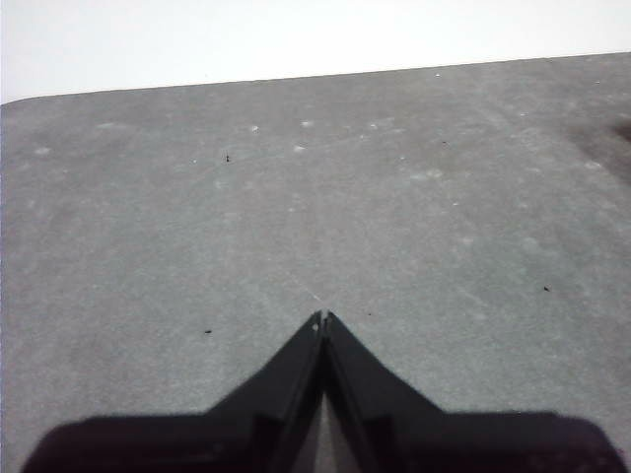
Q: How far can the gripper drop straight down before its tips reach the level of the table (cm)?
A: 10.2 cm
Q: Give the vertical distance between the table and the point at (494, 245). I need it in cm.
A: 0.0 cm
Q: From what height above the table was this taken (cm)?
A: 20.0 cm
